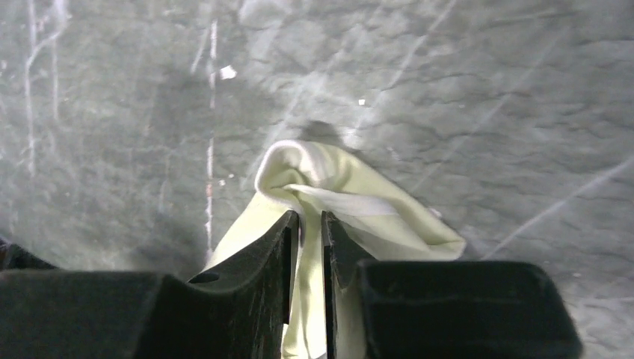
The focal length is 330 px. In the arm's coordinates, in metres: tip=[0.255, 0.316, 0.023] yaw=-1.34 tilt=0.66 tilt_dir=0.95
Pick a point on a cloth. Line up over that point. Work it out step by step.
Cloth: at (313, 179)
Where the gripper would land: (317, 212)
Gap right in the image ≈ 0.000 m
Gap up in the image ≈ 0.017 m
Image right, in the arm's axes = (cos(yaw), sin(yaw)) = (cos(-1.34), sin(-1.34)) = (0.229, -0.973)
Image up, in the arm's axes = (-sin(yaw), cos(yaw)) = (0.973, 0.229)
Move = gap right × image right + gap up × image up = 0.000 × (0.229, -0.973) + 0.017 × (0.973, 0.229) = (0.017, 0.004) m
Target = tip + move = (0.255, 0.316) + (0.017, 0.004) = (0.272, 0.320) m
Length of the move = √(0.017² + 0.004²) = 0.017 m
Lined up already (within 0.02 m)? 0.017 < 0.02, so yes
